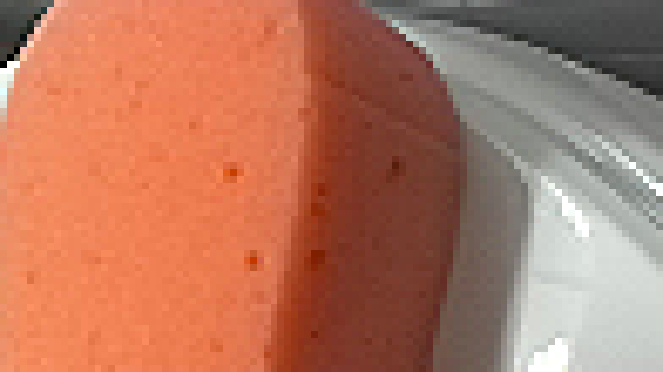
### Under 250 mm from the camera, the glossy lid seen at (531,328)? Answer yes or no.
yes

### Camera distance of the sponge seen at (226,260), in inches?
4.2 in

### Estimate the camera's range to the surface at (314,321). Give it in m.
0.103 m

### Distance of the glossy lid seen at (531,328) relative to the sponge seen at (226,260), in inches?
2.8 in

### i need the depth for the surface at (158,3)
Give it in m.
0.131 m

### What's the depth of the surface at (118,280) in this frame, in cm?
12.0 cm

